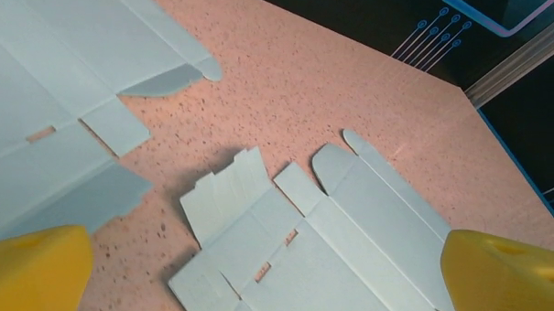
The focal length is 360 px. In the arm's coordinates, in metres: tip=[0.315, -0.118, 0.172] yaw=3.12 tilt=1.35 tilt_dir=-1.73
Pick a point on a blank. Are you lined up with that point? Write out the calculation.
Blank: pixel (334, 253)
Spot straight below the gripper: below the picture
Gap right in the picture ≈ 0.166 m
Gap up in the picture ≈ 0.109 m
Picture right, in the arm's axes = (cos(yaw), sin(yaw)) = (cos(3.12), sin(3.12)) = (-1.000, 0.022)
Picture up, in the arm's axes = (-sin(yaw), cos(yaw)) = (-0.022, -1.000)
Move = gap right × picture right + gap up × picture up = 0.166 × (-1.000, 0.022) + 0.109 × (-0.022, -1.000) = (-0.168, -0.105) m
Target = tip + move = (0.315, -0.118) + (-0.168, -0.105) = (0.147, -0.223) m
Distance to move = √((-0.168)² + (-0.105)²) = 0.198 m
Lined up (within 0.02 m)? 0.198 ≥ 0.02, so no
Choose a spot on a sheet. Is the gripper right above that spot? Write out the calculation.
Sheet: pixel (50, 107)
Spot straight below the gripper: below the picture
Gap right in the picture ≈ -0.096 m
Gap up in the picture ≈ 0.154 m
Picture right, in the arm's axes = (cos(yaw), sin(yaw)) = (cos(3.12), sin(3.12)) = (-1.000, 0.022)
Picture up, in the arm's axes = (-sin(yaw), cos(yaw)) = (-0.022, -1.000)
Move = gap right × picture right + gap up × picture up = -0.096 × (-1.000, 0.022) + 0.154 × (-0.022, -1.000) = (0.093, -0.156) m
Target = tip + move = (0.315, -0.118) + (0.093, -0.156) = (0.408, -0.274) m
Distance to move = √(0.093² + (-0.156)²) = 0.182 m
Lined up (within 0.02 m)? 0.182 ≥ 0.02, so no
